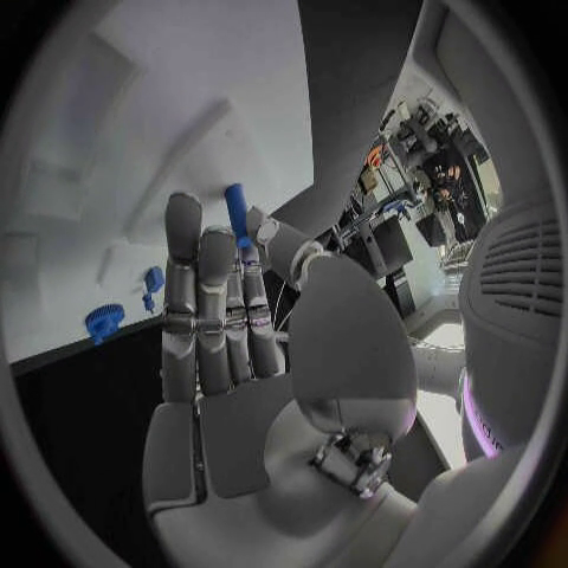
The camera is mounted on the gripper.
1. whats closer to the camera pixel (223, 118) or the blue peg at (236, 205)
pixel (223, 118)
2. Find out if pixel (321, 191) is farther than 50 cm from the camera
no
3. Please identify which of pixel (310, 118) and pixel (400, 193) is nearest the camera.
pixel (310, 118)
